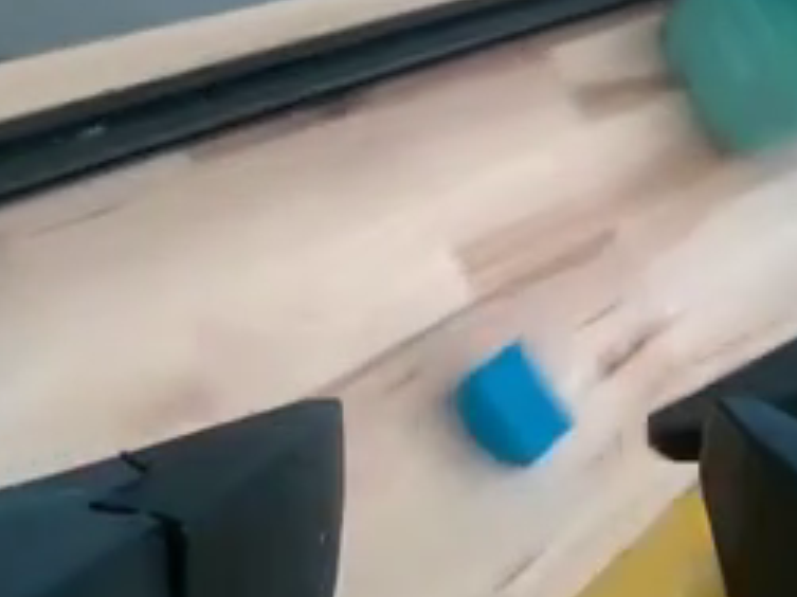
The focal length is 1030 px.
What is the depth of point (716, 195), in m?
0.52
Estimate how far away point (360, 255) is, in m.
0.38
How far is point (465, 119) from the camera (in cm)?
44.0
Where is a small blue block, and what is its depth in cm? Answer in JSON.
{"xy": [515, 417], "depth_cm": 37.1}
